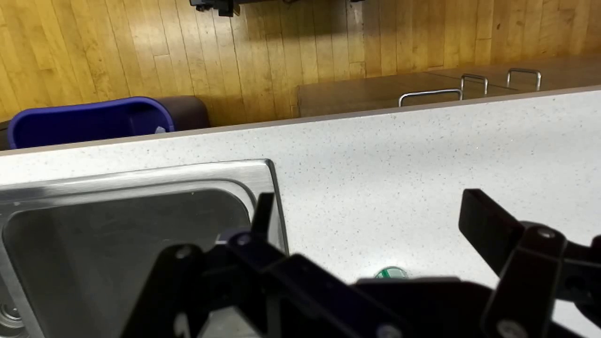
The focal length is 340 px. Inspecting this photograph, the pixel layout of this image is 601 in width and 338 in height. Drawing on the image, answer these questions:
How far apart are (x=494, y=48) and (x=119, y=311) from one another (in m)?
1.414

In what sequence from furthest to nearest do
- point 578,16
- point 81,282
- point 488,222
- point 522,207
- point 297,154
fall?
point 578,16, point 81,282, point 522,207, point 297,154, point 488,222

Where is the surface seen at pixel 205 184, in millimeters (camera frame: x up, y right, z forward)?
(-27, -136, 473)

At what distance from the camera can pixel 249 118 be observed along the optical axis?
1.314 meters

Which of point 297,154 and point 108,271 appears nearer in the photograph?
point 297,154

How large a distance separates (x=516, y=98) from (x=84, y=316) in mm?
818

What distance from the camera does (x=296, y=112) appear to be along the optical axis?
51.70 inches

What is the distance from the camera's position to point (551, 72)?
1046 mm

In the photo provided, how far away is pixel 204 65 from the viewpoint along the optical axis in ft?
4.085

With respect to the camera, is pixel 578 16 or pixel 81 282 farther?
pixel 578 16

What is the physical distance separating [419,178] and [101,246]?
0.578 m

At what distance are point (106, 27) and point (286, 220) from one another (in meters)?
1.110

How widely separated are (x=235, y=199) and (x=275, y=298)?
41.0 cm

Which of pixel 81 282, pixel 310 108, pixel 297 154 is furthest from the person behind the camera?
pixel 310 108

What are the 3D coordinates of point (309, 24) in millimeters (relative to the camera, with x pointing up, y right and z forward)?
(497, 19, 1208)

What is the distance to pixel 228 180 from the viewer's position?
47.0 centimetres

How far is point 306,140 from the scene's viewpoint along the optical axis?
45.6cm

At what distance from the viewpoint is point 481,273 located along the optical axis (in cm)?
53.7

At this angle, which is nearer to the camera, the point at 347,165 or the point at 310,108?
the point at 347,165

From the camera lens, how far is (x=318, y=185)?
0.479 metres

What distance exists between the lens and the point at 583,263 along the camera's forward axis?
106 millimetres

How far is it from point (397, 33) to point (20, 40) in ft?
4.357

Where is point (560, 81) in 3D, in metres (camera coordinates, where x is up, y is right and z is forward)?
(0.225, 0.694, 0.927)
